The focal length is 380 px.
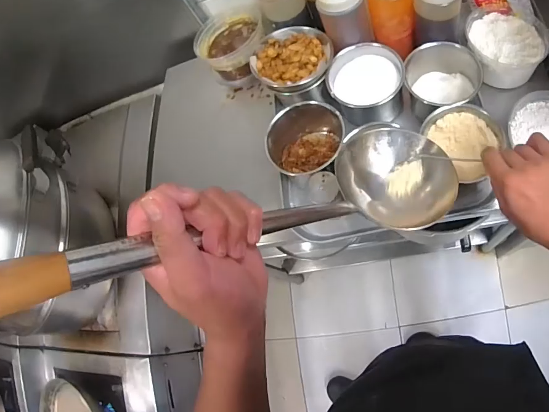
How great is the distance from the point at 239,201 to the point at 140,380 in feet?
2.300

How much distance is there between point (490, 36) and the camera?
0.516 metres

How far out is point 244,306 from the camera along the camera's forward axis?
247mm

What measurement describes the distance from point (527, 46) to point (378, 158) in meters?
0.366

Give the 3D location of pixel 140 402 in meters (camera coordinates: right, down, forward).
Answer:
(-0.339, 0.434, 0.758)

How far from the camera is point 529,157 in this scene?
32.3cm

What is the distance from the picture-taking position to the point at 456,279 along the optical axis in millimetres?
1260

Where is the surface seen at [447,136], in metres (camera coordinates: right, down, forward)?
(0.247, -0.104, 0.503)

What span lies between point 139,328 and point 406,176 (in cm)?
67.0

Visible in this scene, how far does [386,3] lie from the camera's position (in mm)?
503

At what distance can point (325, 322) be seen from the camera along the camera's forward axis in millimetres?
1393

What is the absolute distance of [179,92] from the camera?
31.37 inches

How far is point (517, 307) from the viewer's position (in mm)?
1128

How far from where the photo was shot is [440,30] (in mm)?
514

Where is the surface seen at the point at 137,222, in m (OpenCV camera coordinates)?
(-0.087, 0.010, 0.228)
